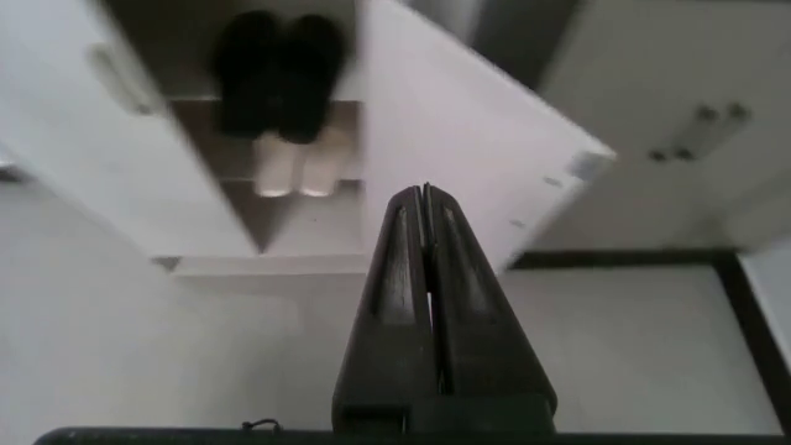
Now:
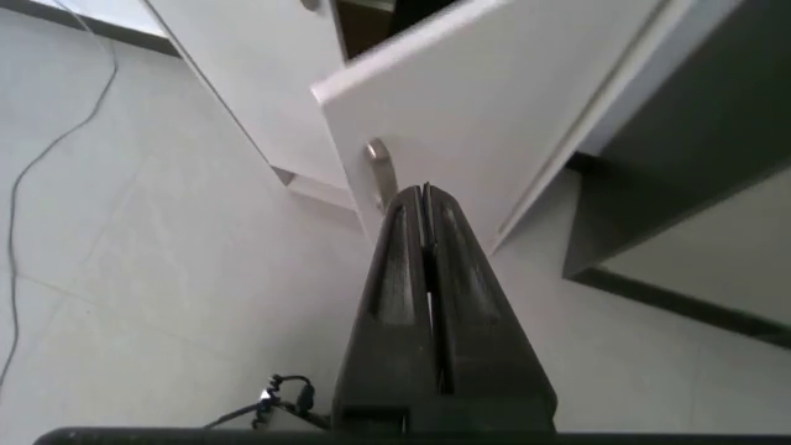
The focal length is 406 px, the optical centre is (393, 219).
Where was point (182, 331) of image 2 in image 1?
out of view
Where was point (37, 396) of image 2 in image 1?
out of view
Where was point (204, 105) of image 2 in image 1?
[65, 221]
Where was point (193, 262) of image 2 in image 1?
[92, 379]
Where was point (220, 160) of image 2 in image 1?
[97, 268]
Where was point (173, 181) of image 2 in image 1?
[48, 305]
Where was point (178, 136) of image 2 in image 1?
[43, 259]
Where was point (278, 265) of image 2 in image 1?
[186, 349]
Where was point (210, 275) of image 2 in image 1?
[115, 384]
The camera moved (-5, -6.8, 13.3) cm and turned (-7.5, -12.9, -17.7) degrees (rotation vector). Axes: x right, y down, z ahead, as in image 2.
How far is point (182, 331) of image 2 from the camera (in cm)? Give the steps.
Match in image 1: out of view, so can't triangulate
Depth: about 105.5 cm
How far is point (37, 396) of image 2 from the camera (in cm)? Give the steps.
Match in image 1: out of view, so can't triangulate
Depth: about 104.9 cm
